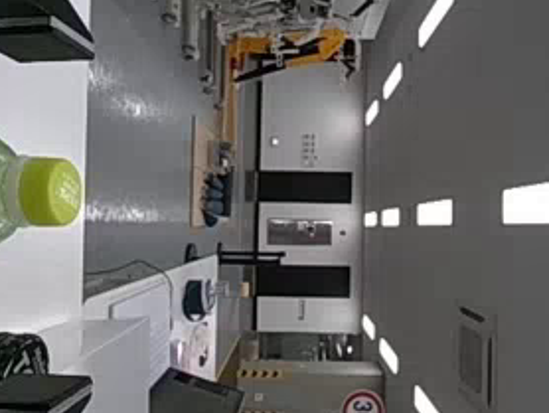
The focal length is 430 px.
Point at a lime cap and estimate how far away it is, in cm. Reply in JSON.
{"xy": [52, 190], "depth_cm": 17.3}
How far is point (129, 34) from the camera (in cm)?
224.4
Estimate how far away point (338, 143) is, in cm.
605.2
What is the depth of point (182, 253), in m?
3.114
